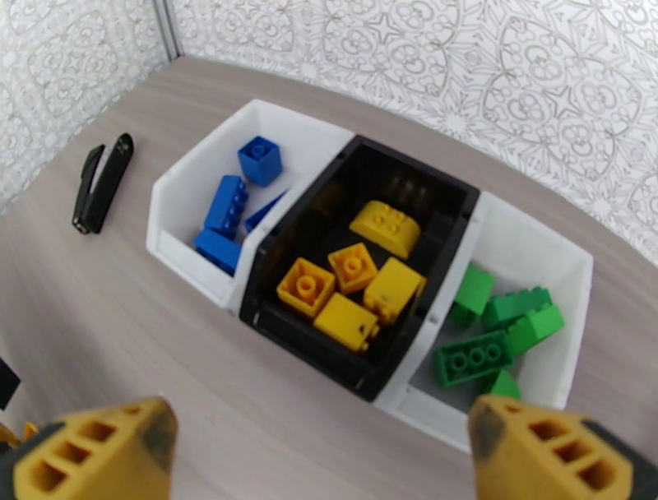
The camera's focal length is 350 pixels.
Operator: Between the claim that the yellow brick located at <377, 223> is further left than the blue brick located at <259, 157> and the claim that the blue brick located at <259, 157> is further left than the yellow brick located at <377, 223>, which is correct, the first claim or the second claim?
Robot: the second claim
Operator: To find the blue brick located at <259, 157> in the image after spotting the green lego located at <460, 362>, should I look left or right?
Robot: left
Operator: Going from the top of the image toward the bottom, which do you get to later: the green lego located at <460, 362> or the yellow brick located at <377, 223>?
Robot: the green lego
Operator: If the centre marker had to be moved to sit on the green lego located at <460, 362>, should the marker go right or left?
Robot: right
